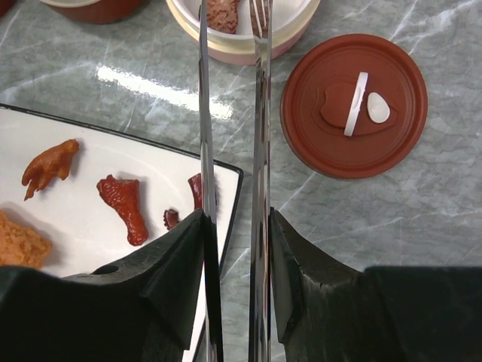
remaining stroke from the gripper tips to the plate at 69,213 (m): 0.062
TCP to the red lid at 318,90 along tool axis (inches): 4.9
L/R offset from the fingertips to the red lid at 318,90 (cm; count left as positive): -6.2
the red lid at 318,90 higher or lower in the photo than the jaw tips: higher
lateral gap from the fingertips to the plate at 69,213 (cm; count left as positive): +15.3
